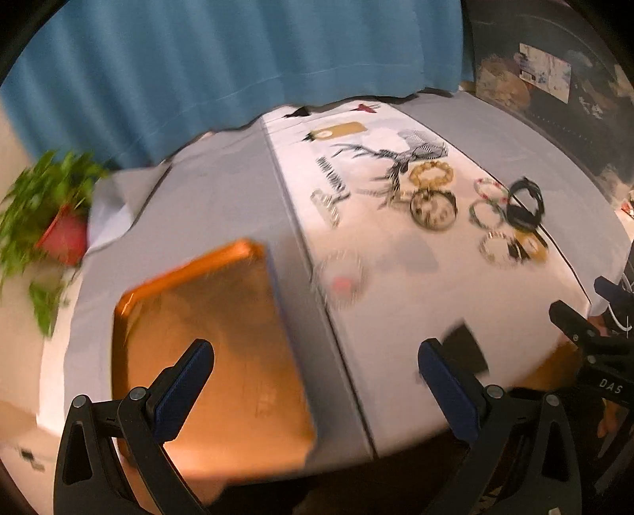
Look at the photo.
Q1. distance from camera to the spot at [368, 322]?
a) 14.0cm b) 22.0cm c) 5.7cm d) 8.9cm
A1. b

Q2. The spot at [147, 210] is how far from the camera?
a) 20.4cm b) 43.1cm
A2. b

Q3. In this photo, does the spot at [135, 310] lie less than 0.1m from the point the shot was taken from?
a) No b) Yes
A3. a

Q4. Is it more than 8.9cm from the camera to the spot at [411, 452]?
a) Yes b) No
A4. a

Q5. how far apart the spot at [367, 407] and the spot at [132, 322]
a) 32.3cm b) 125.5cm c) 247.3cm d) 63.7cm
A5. a

